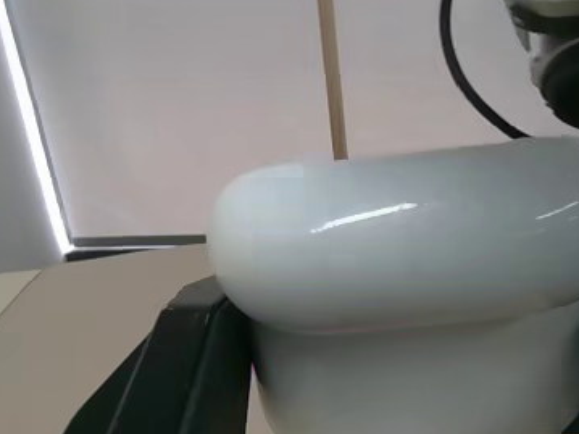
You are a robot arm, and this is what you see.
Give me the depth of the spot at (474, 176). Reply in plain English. From the lens, the spot at (474, 176) is about 75 millimetres away.
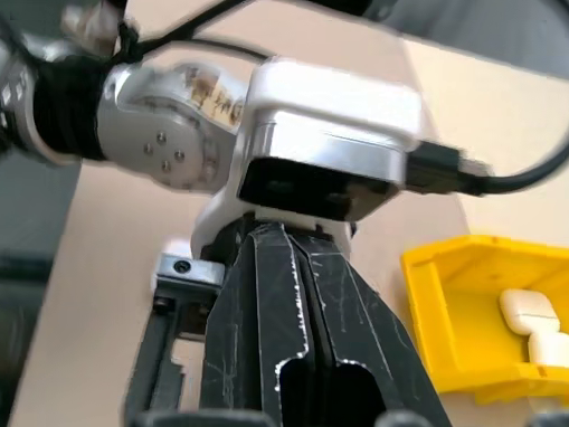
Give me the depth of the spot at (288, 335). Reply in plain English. From the lens, the spot at (288, 335) is about 61 millimetres away.
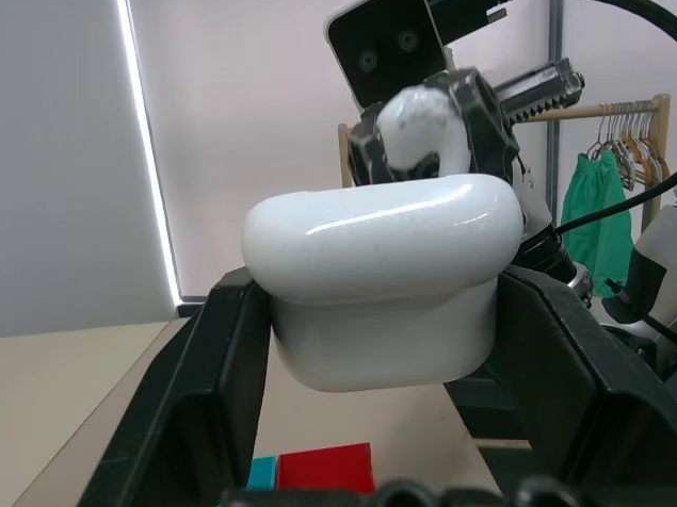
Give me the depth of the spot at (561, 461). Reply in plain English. From the lens, the spot at (561, 461) is about 66 millimetres away.
